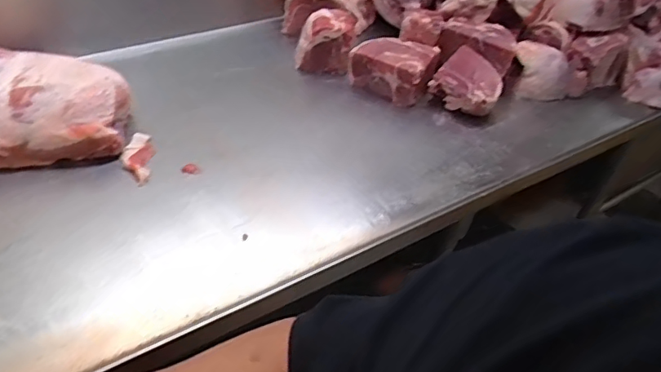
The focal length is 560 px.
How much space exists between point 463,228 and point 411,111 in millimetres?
276

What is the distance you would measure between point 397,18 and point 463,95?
290mm

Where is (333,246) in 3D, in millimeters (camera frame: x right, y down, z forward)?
(4, 87, 792)

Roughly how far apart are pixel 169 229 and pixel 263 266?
151mm

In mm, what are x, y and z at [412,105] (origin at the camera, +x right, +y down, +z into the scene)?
(162, -159, 1096)

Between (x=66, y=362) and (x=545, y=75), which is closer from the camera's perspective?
(x=66, y=362)

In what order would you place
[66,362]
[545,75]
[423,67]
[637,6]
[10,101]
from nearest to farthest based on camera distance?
[66,362] < [10,101] < [423,67] < [545,75] < [637,6]

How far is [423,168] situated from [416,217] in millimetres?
124

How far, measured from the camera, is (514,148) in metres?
1.048

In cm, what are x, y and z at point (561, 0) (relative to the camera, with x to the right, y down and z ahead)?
(52.8, -42.4, 126.7)

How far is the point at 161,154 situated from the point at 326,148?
0.273 meters

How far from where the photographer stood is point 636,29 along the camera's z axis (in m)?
1.328

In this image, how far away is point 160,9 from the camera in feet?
3.864

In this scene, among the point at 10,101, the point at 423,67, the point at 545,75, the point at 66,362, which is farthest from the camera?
the point at 545,75

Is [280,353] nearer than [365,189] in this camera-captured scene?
Yes

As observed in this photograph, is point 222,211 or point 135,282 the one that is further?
point 222,211

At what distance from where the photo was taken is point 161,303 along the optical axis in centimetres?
69.0

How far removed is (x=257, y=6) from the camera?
1266 mm

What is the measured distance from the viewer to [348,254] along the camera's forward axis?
0.795m

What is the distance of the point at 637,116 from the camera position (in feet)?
4.154

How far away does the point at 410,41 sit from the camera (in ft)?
3.679

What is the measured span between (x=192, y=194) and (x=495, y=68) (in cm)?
65.3

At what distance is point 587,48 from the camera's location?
1.182 m
